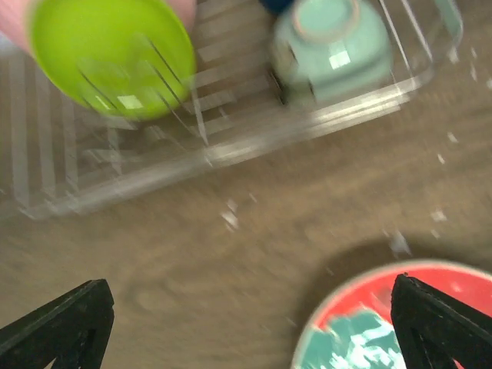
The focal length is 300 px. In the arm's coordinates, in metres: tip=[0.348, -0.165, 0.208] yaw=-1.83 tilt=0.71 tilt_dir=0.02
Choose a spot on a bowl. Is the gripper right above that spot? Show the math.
Bowl: pixel (330, 50)
Going straight down, the gripper lands at: (299, 272)
Offset right in the picture ≈ 0.040 m
Offset up in the picture ≈ 0.176 m
Picture right, in the arm's axes = (cos(yaw), sin(yaw)) = (cos(-1.83), sin(-1.83)) = (-0.256, -0.967)
Picture up, in the arm's axes = (-sin(yaw), cos(yaw)) = (0.967, -0.256)
Move = offset right · picture right + offset up · picture up = 0.040 · (-0.256, -0.967) + 0.176 · (0.967, -0.256) = (0.160, -0.084) m
New position = tip + move = (0.348, -0.165) + (0.160, -0.084) = (0.508, -0.249) m
Length of the move = √(0.160² + (-0.084)²) = 0.181 m
Lined up (within 0.02 m)? 0.181 ≥ 0.02, so no
